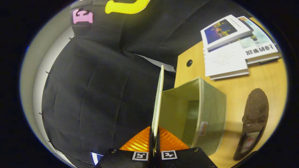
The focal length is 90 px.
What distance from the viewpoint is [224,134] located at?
0.608ft

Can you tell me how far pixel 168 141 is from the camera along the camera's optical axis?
8.6cm

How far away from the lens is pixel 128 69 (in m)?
0.921

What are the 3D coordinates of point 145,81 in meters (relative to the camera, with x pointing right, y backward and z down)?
(-0.035, -0.955, -0.031)

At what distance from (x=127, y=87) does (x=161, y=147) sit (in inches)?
33.06

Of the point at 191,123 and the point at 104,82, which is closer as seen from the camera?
the point at 191,123

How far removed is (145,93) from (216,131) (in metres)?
0.786

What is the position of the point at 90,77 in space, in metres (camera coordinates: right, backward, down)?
(-0.588, -0.775, -0.087)

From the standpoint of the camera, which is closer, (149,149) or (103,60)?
(149,149)

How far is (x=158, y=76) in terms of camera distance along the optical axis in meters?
1.014

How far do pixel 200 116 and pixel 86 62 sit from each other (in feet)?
3.448

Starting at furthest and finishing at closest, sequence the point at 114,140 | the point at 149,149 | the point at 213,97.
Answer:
1. the point at 114,140
2. the point at 213,97
3. the point at 149,149

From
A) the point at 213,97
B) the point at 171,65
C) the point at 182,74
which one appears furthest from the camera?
the point at 171,65

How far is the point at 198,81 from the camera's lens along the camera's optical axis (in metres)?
0.229

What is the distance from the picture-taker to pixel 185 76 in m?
0.569

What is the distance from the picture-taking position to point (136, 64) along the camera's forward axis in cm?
95.7

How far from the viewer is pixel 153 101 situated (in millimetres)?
933

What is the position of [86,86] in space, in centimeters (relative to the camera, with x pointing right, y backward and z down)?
(-61.0, -74.5, 1.2)

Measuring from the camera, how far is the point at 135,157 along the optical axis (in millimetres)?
52

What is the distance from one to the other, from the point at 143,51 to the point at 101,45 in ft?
1.658

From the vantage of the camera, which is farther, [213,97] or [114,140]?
[114,140]

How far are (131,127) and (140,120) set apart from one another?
12.6 centimetres

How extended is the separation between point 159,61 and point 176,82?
1.565ft
